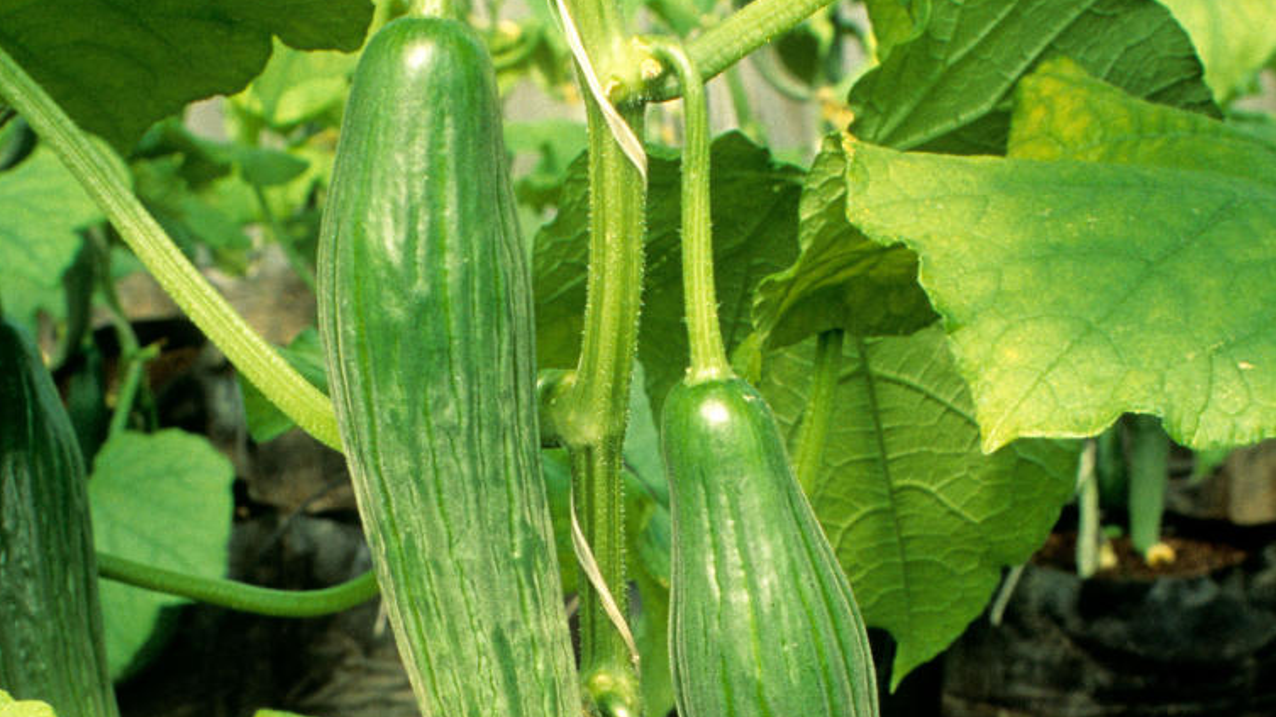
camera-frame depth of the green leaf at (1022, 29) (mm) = 736
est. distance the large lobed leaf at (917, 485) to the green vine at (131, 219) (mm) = 257
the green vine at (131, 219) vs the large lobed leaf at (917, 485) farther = large lobed leaf
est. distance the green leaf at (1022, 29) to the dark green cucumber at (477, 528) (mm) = 270
